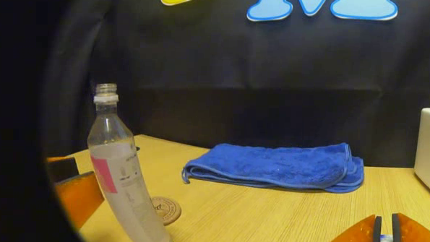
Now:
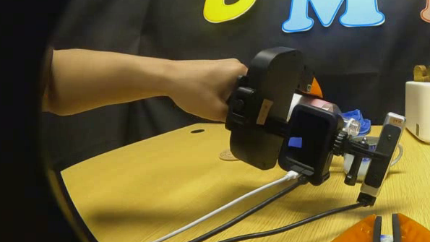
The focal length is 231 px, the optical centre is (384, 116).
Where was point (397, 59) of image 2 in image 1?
[409, 73]
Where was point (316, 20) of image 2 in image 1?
[297, 6]
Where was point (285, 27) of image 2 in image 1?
[251, 14]
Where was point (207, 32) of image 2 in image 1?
[160, 18]
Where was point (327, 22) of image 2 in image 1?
[311, 9]
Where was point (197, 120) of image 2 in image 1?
[135, 133]
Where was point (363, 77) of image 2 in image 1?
[357, 96]
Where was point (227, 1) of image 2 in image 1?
out of view
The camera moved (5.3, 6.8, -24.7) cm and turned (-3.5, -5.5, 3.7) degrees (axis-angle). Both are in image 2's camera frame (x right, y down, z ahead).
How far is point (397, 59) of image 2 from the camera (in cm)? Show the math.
In image 1: (409, 73)
Lens distortion: too large to triangulate
Depth ≈ 74.5 cm
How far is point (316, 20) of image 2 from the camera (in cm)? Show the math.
In image 1: (297, 6)
Lens distortion: too large to triangulate
Depth ≈ 69.2 cm
